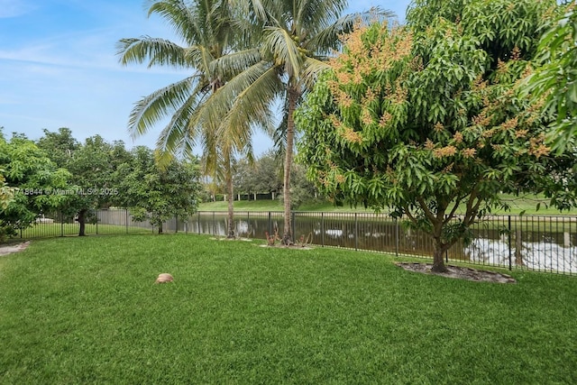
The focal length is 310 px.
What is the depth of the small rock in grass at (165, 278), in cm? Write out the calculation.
Opposite edges: (155, 280), (173, 278)
Actual size ≈ 32.8 cm
Size in the image = √((173 - 155)² + (280 - 278)²) = 18 px
Depth = focal length × actual size / size in the image = 310 × 32.8 / 18 = 564.9 cm
